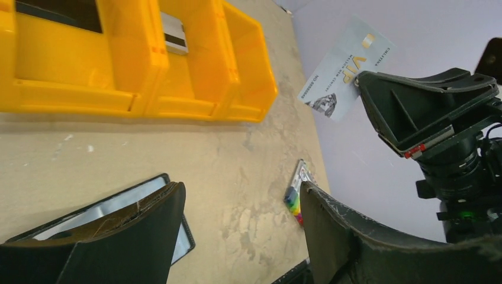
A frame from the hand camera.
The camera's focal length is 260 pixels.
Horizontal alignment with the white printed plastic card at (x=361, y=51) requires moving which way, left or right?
right
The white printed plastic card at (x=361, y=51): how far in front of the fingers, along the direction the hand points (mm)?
~128mm
